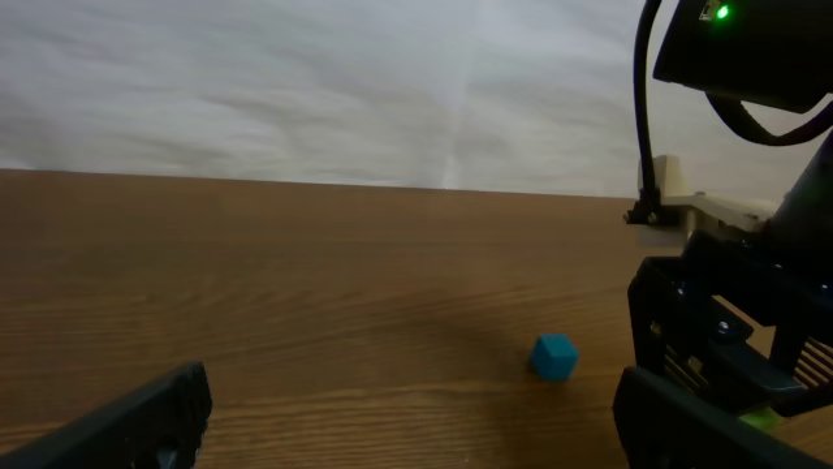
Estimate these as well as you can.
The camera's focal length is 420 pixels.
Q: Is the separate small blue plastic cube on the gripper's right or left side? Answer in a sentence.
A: In this image, the separate small blue plastic cube sits on the gripper's right.
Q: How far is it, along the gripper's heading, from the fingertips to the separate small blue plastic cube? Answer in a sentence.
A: The separate small blue plastic cube lies ahead of the gripper tips, along the gripper axis, by 201 millimeters.
